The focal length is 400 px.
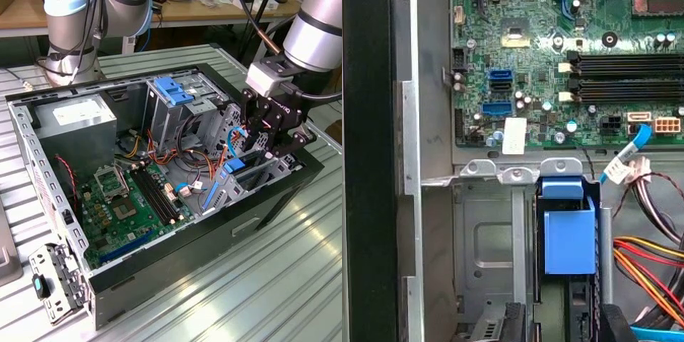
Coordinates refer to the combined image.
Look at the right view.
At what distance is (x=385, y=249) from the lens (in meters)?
0.155

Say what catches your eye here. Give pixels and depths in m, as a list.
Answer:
- disk (569,237): 0.164 m
- motherboard (622,18): 0.297 m

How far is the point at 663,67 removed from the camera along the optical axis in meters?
0.290

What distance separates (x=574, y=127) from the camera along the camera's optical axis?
0.979 ft

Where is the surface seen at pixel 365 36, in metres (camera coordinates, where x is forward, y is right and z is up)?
(0.153, -0.055, 0.050)

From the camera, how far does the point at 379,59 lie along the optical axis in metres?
0.153

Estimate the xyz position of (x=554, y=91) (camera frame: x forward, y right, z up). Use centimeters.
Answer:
(30.2, 3.2, 6.1)

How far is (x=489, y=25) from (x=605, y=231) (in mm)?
200

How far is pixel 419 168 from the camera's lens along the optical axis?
6.32 inches

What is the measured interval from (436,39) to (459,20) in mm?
38

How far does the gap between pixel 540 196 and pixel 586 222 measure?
2.2cm

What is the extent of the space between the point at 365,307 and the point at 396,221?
0.034m

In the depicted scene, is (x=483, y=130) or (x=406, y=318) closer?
(x=406, y=318)

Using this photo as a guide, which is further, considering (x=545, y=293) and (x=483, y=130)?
(x=483, y=130)

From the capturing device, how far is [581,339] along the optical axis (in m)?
0.169

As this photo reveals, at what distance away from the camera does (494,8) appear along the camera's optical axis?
0.306m

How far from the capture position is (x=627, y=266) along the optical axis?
0.256m

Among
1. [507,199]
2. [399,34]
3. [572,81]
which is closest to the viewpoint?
[399,34]
